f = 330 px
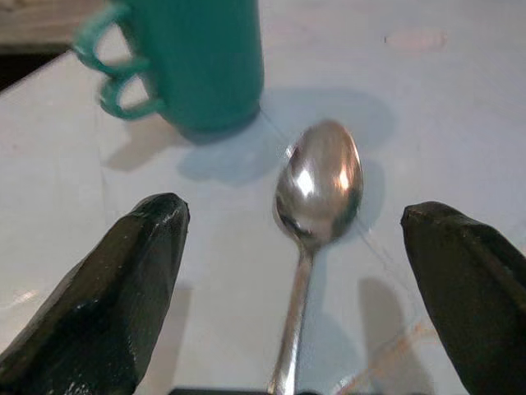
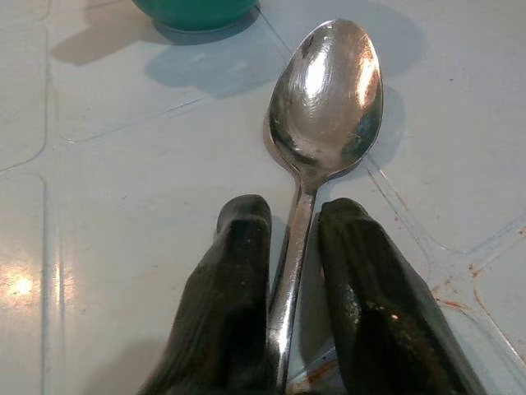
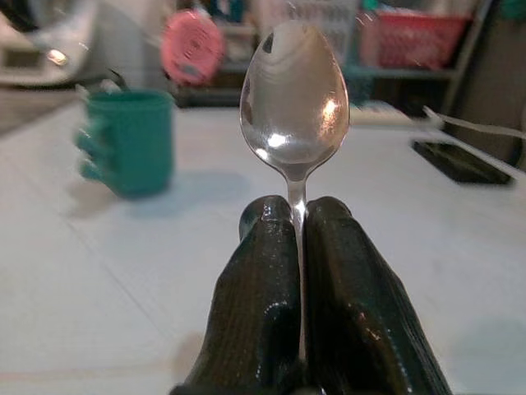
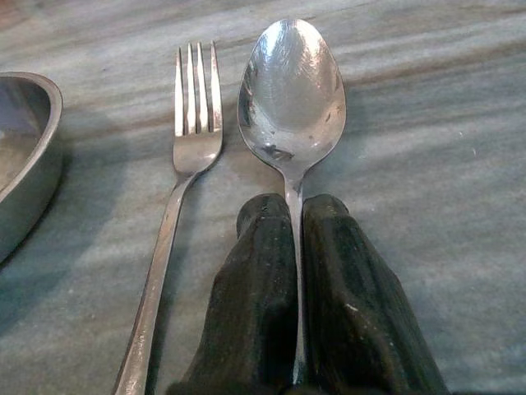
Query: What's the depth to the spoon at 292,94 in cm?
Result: around 12.9 cm
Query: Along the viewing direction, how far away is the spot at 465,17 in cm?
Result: around 17.5 cm
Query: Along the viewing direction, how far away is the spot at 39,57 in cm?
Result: around 25.8 cm
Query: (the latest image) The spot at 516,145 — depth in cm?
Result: around 11.4 cm
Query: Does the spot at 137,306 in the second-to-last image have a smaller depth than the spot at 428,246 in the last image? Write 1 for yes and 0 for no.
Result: 0
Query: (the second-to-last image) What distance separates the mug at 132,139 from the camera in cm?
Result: around 29.5 cm
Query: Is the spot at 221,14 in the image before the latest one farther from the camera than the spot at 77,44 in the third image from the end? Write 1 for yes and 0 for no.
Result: 1
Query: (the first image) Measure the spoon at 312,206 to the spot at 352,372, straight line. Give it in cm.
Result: around 6.6 cm
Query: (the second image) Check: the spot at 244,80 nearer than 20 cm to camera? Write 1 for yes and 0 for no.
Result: 1
